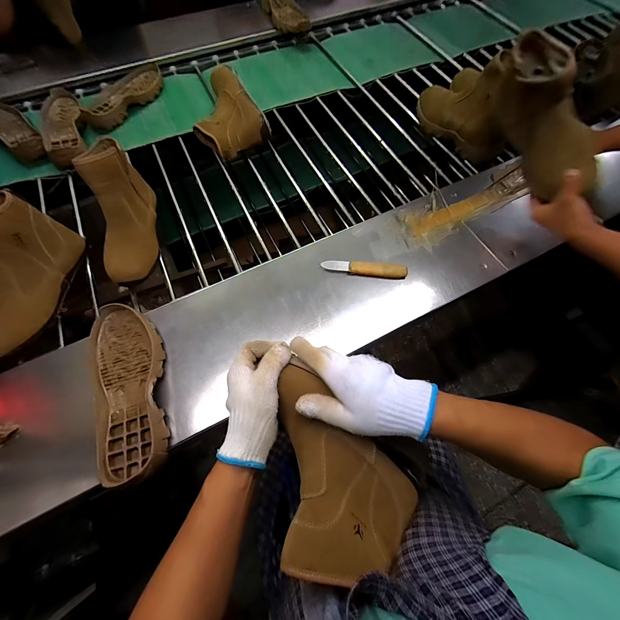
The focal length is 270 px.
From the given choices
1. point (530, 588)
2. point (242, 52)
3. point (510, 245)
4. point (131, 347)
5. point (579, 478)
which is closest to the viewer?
point (530, 588)

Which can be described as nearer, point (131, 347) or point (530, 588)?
point (530, 588)

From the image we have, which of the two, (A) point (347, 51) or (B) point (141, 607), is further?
(A) point (347, 51)

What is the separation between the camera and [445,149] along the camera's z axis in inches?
27.99

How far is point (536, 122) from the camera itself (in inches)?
18.17

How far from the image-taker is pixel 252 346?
1.223ft

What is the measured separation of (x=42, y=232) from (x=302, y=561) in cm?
65.6

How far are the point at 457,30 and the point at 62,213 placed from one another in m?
1.460

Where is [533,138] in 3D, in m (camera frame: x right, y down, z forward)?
(0.399, -0.306, 0.477)

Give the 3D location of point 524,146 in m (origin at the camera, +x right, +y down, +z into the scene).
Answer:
(0.398, -0.305, 0.498)

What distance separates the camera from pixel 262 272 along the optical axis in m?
0.508

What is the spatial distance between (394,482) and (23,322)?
0.641m

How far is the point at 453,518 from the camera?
0.322m

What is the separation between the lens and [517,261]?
53.6 centimetres

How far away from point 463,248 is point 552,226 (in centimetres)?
15.2

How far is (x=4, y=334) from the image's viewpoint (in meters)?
0.449

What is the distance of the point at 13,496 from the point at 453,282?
83.7 cm

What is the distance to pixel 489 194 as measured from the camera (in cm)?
60.5

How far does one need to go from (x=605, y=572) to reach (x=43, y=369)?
812 millimetres

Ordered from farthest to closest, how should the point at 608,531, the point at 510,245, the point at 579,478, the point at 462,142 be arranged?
the point at 462,142 > the point at 510,245 > the point at 579,478 > the point at 608,531

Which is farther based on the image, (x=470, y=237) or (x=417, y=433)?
(x=470, y=237)

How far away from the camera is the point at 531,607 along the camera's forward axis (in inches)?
7.12

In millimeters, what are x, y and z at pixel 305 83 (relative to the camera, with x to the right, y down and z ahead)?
(-14, -709, 840)
